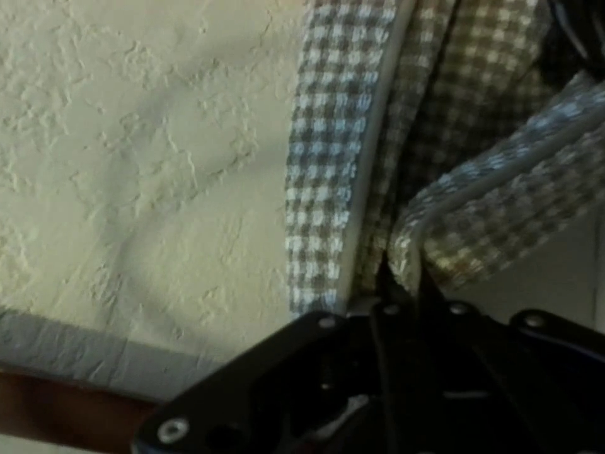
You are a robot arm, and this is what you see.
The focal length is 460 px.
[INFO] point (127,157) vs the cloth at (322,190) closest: the cloth at (322,190)
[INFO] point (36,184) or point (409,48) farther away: point (36,184)
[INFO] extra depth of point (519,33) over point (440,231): 23 millimeters
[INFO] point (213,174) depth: 195 millimeters
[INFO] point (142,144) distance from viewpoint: 190 millimeters
